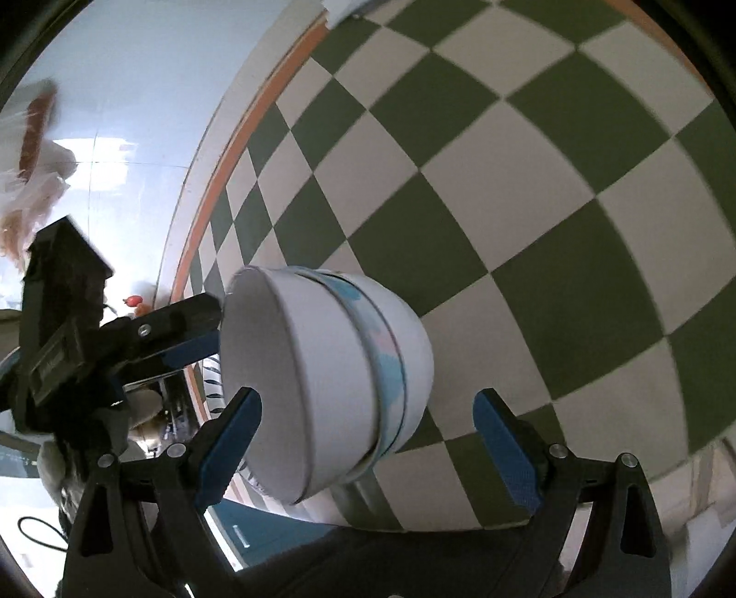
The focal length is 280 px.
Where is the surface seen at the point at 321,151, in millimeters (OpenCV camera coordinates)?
(-40, -140, 219)

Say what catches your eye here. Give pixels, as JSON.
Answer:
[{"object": "white wall", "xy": [129, 92]}]

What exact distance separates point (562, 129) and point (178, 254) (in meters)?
0.67

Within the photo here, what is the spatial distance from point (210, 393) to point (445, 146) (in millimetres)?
387

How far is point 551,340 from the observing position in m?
0.12

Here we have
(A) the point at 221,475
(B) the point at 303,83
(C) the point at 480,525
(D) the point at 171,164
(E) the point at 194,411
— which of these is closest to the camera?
(A) the point at 221,475

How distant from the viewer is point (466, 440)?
156 millimetres

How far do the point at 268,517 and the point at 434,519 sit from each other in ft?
4.14

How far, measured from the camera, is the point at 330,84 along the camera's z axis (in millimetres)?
207

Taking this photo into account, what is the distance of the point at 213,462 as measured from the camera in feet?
0.22

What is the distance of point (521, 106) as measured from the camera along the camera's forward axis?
0.373 feet

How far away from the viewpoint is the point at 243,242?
316 millimetres

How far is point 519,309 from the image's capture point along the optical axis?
5.25 inches

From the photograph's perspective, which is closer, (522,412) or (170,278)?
(522,412)

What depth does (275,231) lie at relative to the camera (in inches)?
10.61

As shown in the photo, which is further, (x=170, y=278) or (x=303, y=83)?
(x=170, y=278)

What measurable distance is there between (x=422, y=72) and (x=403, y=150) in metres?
0.07

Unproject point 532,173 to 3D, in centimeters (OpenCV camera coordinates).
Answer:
(8.7, -7.3, 12.0)
